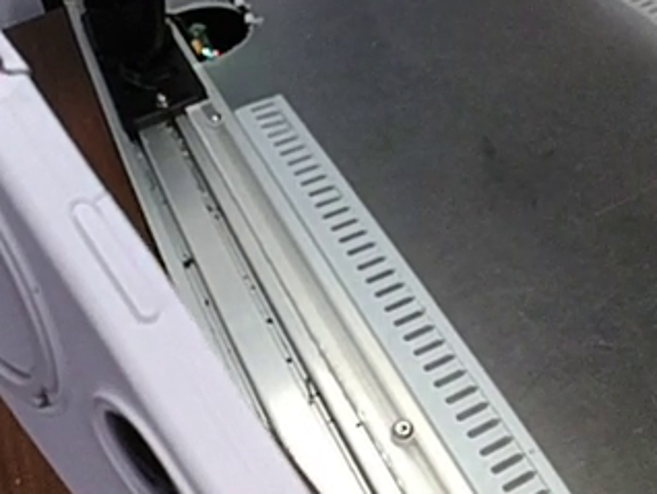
### Is the spot at column 151, row 87 at less than 120 cm from the camera?
1) No
2) Yes
2)

### Which is more close to camera, the spot at column 9, row 383 or the spot at column 110, row 11?
1) the spot at column 110, row 11
2) the spot at column 9, row 383
2)

### Range to the spot at column 653, row 257?
1) 403 cm
2) 39 cm
3) 85 cm
4) 185 cm
2)

